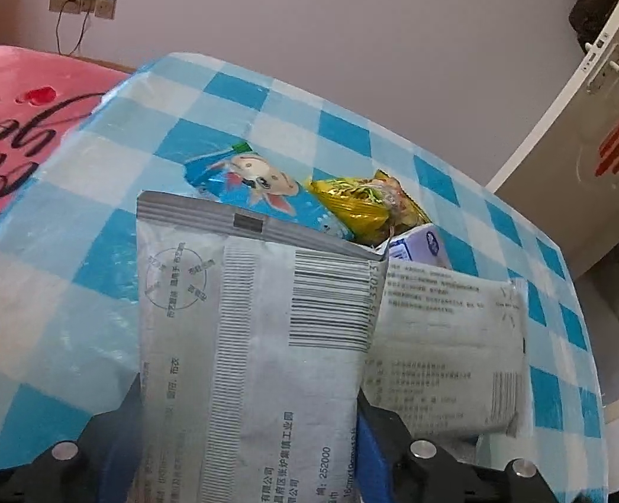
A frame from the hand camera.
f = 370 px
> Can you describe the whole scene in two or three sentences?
A black gripper holds a pale packet with printed text and a barcode over a surface covered in a blue and white checked cloth. Behind it lie another pale printed packet, a shiny yellow wrapper and a blue wrapper with a cartoon animal on it. A plain wall is in the background, with something pink at the left and a door-like panel at the right.
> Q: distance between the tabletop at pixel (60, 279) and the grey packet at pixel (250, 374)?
12.1 centimetres
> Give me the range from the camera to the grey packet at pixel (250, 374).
9.1 centimetres
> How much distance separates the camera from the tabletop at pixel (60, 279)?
14.7 centimetres
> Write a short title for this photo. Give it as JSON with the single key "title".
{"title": "Packets on a Checked Tablecloth"}
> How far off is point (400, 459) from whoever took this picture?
7.3 centimetres
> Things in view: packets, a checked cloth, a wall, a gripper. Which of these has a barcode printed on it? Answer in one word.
Packets
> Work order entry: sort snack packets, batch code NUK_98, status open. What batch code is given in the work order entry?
NUK_98
